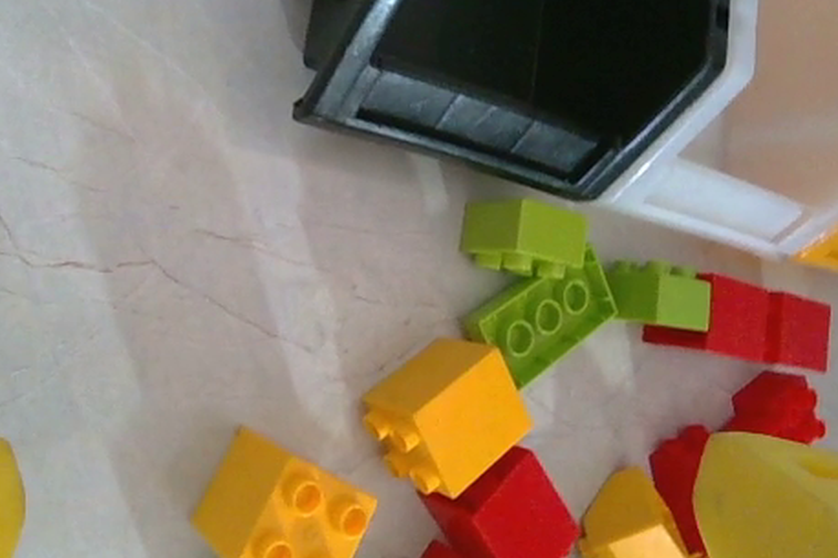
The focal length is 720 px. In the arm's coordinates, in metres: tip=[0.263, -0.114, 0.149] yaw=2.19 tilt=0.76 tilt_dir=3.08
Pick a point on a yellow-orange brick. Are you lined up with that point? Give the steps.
Yellow-orange brick: at (449, 412)
Where the gripper would land if it went straight down: (117, 371)
Error right in the picture ≈ 0.093 m
Error up in the picture ≈ -0.016 m
Picture right, in the arm's axes = (cos(yaw), sin(yaw)) = (cos(2.19), sin(2.19)) = (-0.580, 0.814)
Picture up, in the arm's axes = (-sin(yaw), cos(yaw)) = (-0.814, -0.580)
Move = error right × picture right + error up × picture up = 0.093 × (-0.580, 0.814) + (-0.016) × (-0.814, -0.580) = (-0.041, 0.085) m
New position = tip + move = (0.263, -0.114) + (-0.041, 0.085) = (0.222, -0.029) m
Distance to move = √((-0.041)² + 0.085²) = 0.094 m
Lined up (within 0.02 m)? 0.094 ≥ 0.02, so no
